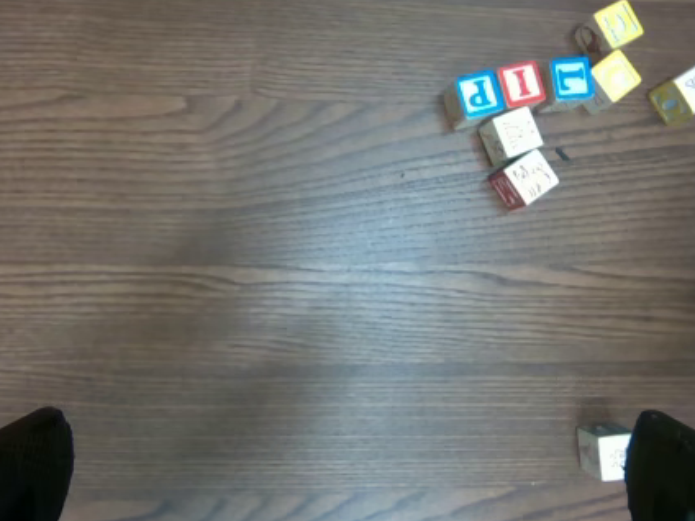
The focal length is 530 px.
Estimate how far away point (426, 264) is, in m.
0.395
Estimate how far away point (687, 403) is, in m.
0.409
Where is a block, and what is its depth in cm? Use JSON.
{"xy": [512, 136], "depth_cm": 37.6}
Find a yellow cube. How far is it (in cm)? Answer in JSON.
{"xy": [613, 28], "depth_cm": 38.9}
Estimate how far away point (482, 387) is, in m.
0.393
